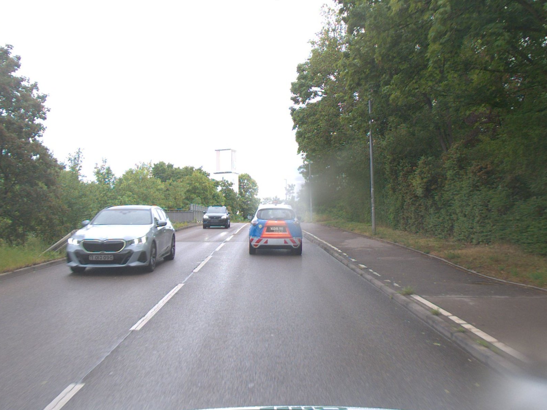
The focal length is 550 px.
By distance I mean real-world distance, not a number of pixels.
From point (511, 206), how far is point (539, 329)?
29.6 ft

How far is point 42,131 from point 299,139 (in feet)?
76.6

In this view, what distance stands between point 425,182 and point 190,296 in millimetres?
12639

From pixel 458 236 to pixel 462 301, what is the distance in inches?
416

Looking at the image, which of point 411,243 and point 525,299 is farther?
point 411,243

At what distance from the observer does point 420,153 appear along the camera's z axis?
2396 cm

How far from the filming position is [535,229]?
42.1 ft

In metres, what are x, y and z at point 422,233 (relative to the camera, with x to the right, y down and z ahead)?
(6.01, 1.11, 22.30)

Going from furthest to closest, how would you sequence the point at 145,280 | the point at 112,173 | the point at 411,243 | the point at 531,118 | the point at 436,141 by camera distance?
1. the point at 112,173
2. the point at 436,141
3. the point at 411,243
4. the point at 531,118
5. the point at 145,280

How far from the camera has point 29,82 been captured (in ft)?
58.7

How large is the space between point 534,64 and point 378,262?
645 centimetres

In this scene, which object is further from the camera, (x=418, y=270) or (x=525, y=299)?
(x=418, y=270)

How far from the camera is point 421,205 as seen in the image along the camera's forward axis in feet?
75.0

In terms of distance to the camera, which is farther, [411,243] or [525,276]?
[411,243]

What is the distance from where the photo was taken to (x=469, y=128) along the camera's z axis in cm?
2997

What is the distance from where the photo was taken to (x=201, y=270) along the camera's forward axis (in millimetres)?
12955

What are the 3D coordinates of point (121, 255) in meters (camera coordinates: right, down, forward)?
(-3.53, 1.11, 12.86)

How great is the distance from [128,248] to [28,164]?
21.4 feet

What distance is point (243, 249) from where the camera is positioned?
1938cm

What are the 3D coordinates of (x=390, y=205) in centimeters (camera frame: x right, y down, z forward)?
(598, 4, 2808)

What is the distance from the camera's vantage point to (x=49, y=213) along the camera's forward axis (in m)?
16.5

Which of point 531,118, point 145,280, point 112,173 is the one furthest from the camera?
point 112,173

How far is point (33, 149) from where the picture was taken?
15929mm
